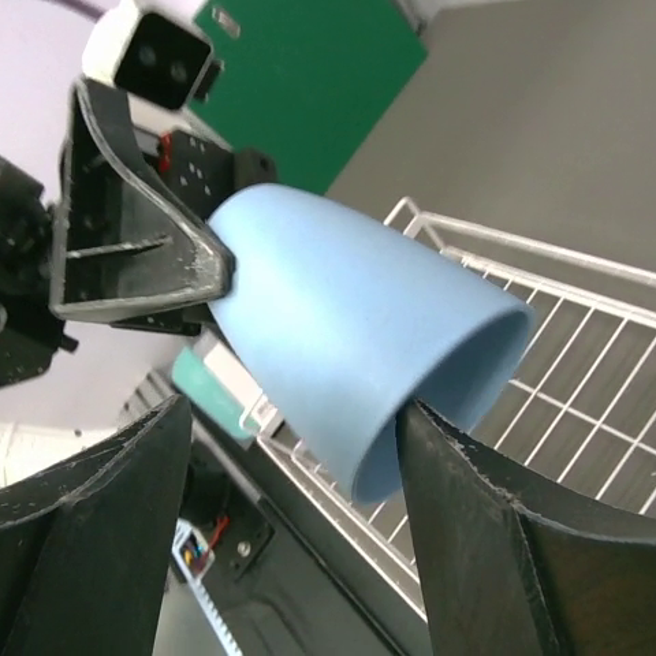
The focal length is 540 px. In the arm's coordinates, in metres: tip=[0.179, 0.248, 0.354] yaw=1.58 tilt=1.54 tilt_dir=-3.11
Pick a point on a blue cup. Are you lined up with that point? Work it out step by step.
Blue cup: at (350, 320)
Where the gripper would land if it went straight down: (307, 414)
Offset right in the image ≈ 0.023 m
Offset up in the image ≈ 0.017 m
Image right, in the arm's axes = (cos(yaw), sin(yaw)) = (cos(1.58), sin(1.58)) = (-0.009, 1.000)
Image up, in the arm's axes = (-sin(yaw), cos(yaw)) = (-1.000, -0.009)
Move = offset right × image right + offset up × image up = 0.023 × (-0.009, 1.000) + 0.017 × (-1.000, -0.009) = (-0.017, 0.023) m
Goal = tip + move = (0.179, 0.248) + (-0.017, 0.023) = (0.162, 0.271) m
Distance to move = √((-0.017)² + 0.023²) = 0.029 m
Lined up (within 0.02 m)? 0.029 ≥ 0.02, so no
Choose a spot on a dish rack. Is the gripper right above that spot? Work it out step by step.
Dish rack: at (632, 358)
Where the gripper would land if it went straight down: (307, 414)
Offset right in the image ≈ 0.087 m
Offset up in the image ≈ 0.168 m
Image right, in the arm's axes = (cos(yaw), sin(yaw)) = (cos(1.58), sin(1.58)) = (-0.009, 1.000)
Image up, in the arm's axes = (-sin(yaw), cos(yaw)) = (-1.000, -0.009)
Move = offset right × image right + offset up × image up = 0.087 × (-0.009, 1.000) + 0.168 × (-1.000, -0.009) = (-0.169, 0.085) m
Goal = tip + move = (0.179, 0.248) + (-0.169, 0.085) = (0.010, 0.333) m
Distance to move = √((-0.169)² + 0.085²) = 0.189 m
Lined up (within 0.02 m)? 0.189 ≥ 0.02, so no
